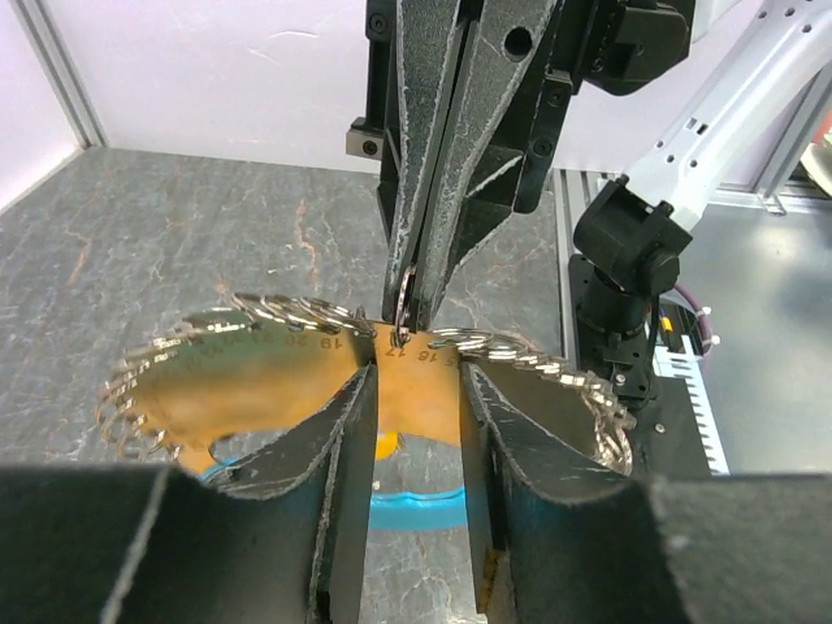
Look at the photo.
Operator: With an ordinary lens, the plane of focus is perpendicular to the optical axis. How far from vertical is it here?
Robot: around 45°
